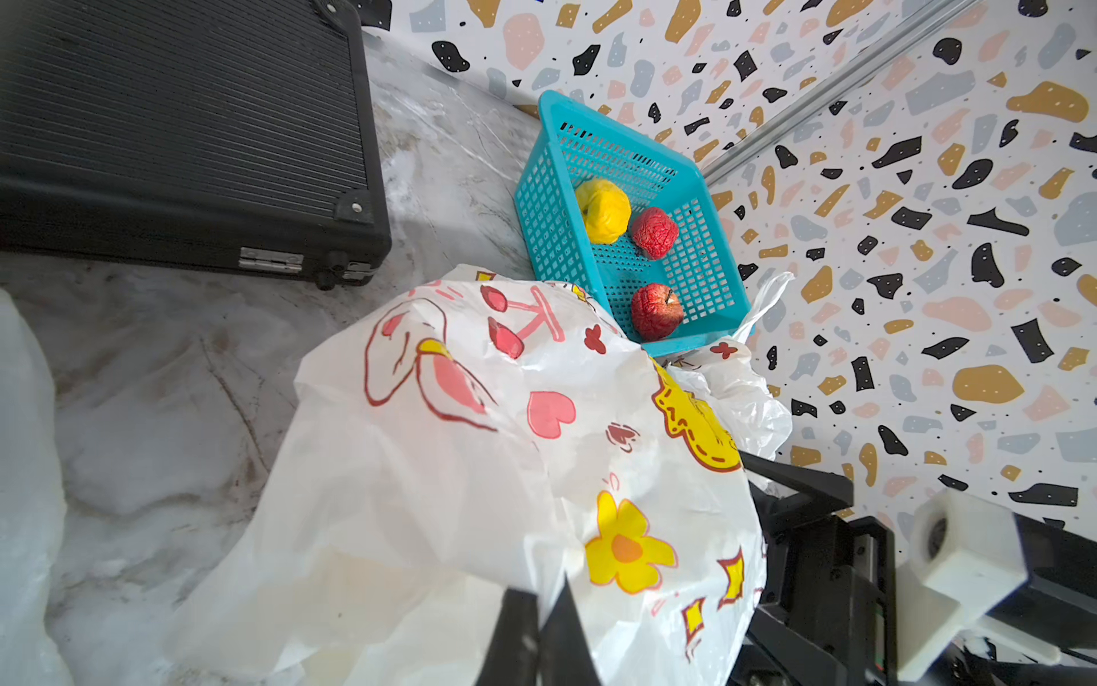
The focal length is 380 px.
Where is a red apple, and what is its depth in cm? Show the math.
Location: (657, 306)
Edge pixels: (633, 324), (678, 298)
Apparent span = √((678 − 633)² + (324 − 298)²) = 52 px
Actual span ≈ 6.8 cm
Distance from the camera = focal length × actual span / apparent span = 380 × 6.8 / 52 = 49.7 cm
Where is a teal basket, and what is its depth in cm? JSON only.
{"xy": [584, 148], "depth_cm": 43.8}
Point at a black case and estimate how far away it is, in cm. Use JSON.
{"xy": [188, 139], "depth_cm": 20.3}
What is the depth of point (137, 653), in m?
0.184
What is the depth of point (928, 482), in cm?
58.5
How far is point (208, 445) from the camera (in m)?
0.220
